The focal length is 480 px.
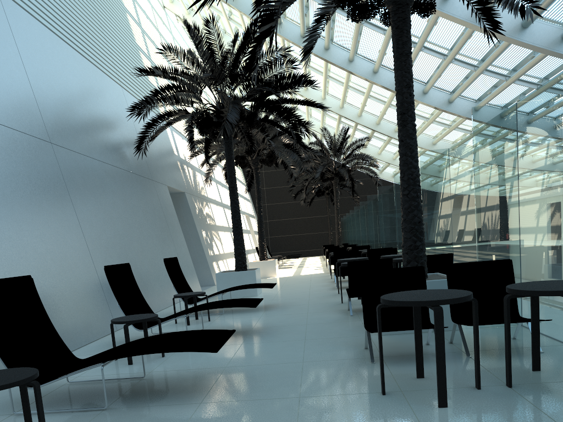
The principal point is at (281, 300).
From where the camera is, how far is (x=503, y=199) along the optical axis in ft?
18.8

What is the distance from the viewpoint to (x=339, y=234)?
2507 centimetres

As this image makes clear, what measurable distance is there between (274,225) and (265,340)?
101 ft

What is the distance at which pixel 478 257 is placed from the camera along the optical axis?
19.1 feet

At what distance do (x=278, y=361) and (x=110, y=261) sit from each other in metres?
4.98

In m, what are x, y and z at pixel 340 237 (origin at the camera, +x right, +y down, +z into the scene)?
(3.07, -3.30, 25.10)

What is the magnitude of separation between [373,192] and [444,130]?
46.9 feet

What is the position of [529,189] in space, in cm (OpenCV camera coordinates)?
(280, -124, 540)

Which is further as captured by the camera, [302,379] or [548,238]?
[548,238]

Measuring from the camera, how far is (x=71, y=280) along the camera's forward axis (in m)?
7.25

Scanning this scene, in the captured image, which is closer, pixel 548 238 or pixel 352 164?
pixel 548 238

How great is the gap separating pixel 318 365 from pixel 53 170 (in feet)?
18.5

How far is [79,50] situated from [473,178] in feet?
28.6

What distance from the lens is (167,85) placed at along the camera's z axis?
11.7 meters

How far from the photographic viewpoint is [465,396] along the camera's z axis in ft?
11.8

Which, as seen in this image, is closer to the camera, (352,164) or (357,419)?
(357,419)

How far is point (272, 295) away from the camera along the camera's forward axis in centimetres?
1163

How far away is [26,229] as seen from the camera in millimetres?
6489

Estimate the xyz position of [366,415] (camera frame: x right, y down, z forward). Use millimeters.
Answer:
(606, 816, 3400)

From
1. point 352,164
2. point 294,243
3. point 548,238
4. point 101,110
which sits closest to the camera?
point 548,238

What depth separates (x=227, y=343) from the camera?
6.34 meters

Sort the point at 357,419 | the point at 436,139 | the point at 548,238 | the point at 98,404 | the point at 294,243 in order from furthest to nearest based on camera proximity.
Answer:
the point at 294,243
the point at 436,139
the point at 548,238
the point at 98,404
the point at 357,419

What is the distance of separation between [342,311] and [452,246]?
235 centimetres
